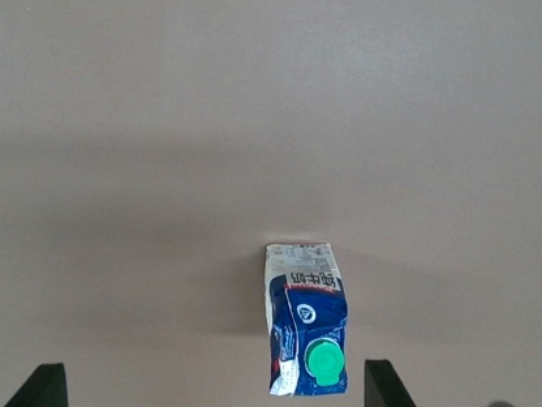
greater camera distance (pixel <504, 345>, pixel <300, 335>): pixel <504, 345>
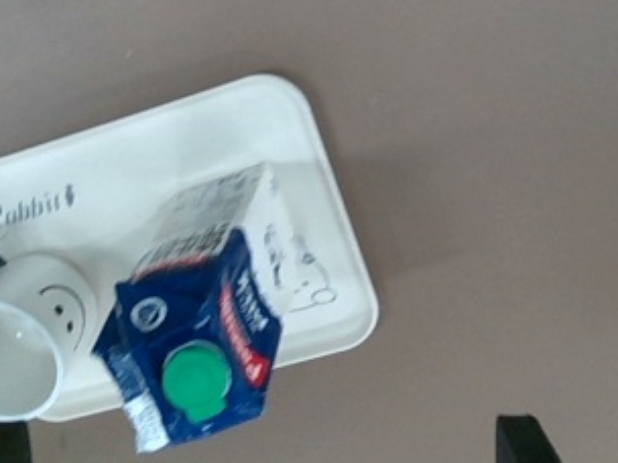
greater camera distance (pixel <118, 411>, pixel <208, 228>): pixel <118, 411>
